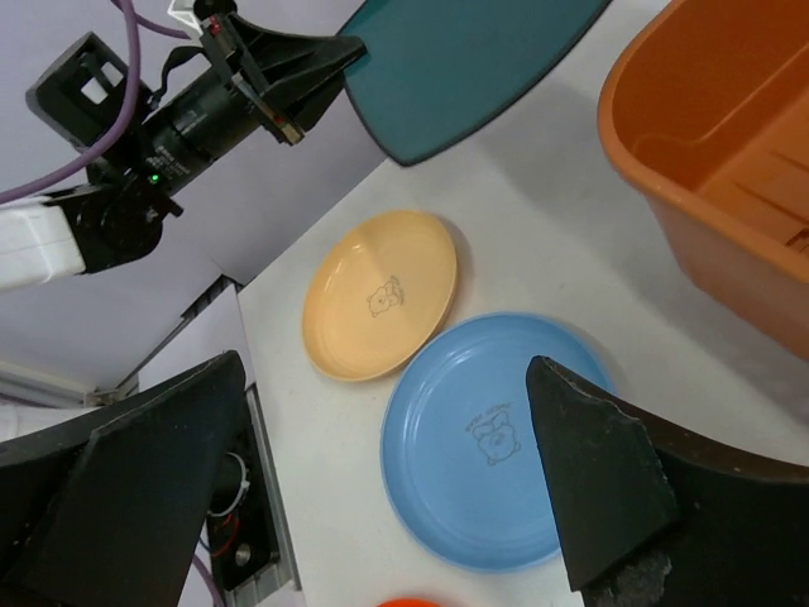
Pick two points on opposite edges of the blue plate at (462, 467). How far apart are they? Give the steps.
Actual size ≈ 19.8 cm
Opposite edges: (445, 559), (529, 315)
Size in pixels = √((529 - 445)² + (559 - 315)²) = 258 px
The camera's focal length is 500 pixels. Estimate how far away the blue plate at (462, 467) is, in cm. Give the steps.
Distance = focal length × actual size / size in pixels = 500 × 19.8 / 258 = 38.4 cm
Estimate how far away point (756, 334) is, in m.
0.33
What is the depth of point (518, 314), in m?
0.41
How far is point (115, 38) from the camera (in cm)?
48.9
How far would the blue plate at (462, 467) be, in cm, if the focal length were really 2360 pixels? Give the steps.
Distance = focal length × actual size / size in pixels = 2360 × 19.8 / 258 = 181.1 cm
